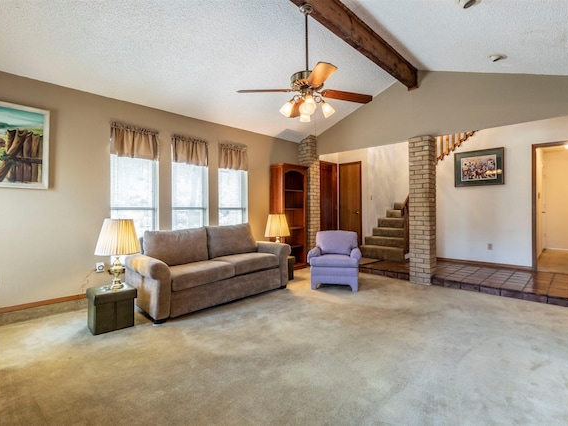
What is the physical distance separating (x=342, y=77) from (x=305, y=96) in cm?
207

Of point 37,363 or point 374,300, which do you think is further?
point 374,300

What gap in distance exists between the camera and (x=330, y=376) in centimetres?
211

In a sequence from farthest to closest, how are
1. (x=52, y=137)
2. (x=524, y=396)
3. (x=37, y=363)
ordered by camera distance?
(x=52, y=137), (x=37, y=363), (x=524, y=396)

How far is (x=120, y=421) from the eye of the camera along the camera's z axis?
1.72 meters

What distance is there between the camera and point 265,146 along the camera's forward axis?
228 inches

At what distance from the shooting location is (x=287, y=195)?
6087 mm

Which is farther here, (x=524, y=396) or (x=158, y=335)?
(x=158, y=335)

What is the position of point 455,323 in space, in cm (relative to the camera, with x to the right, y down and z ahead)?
(178, 114, 302)

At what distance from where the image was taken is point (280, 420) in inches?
66.3

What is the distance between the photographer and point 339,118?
18.7ft

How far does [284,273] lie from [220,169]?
207 centimetres

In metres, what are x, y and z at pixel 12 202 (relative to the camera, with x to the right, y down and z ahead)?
(-2.92, -0.11, 3.31)

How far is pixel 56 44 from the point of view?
300 centimetres

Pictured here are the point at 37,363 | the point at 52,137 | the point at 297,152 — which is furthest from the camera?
the point at 297,152

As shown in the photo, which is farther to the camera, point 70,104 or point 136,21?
point 70,104

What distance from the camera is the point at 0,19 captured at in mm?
2663

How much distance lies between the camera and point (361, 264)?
18.7 ft

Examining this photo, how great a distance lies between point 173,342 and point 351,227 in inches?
217

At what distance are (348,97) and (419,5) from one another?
3.30ft

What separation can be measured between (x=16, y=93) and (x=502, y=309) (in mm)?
5997

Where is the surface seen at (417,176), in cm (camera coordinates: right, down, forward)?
(215, -59, 470)

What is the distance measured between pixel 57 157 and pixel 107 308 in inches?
75.8
